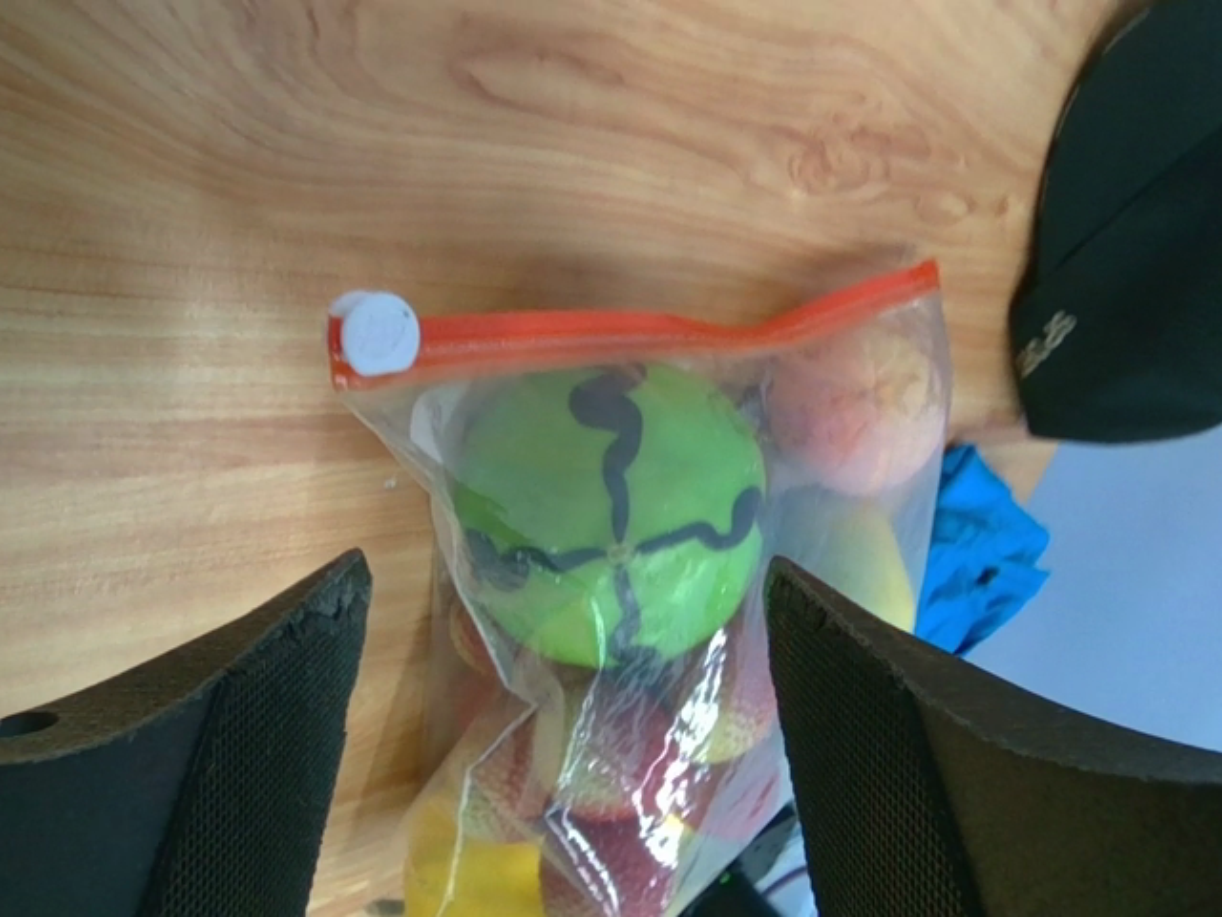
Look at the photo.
Dragging a cursor across the photo from the right edge to the left edge, which would it pass first, the red-orange zip strip or the black cap at (1175,306)?
[A] the red-orange zip strip [B] the black cap
[B] the black cap
In a re-render with exponential distance fog, which would show weaker contrast, the red-orange zip strip or the black cap at (1175,306)?
[A] the black cap [B] the red-orange zip strip
[A] the black cap
If someone denied that the green ball is farther from the camera than the black cap at (1175,306), would they be right or wrong?
[A] wrong [B] right
[B] right
If I tell someone standing where the camera is to look right of the black cap at (1175,306) to find the red-orange zip strip, is that correct advice?
[A] no [B] yes
[A] no
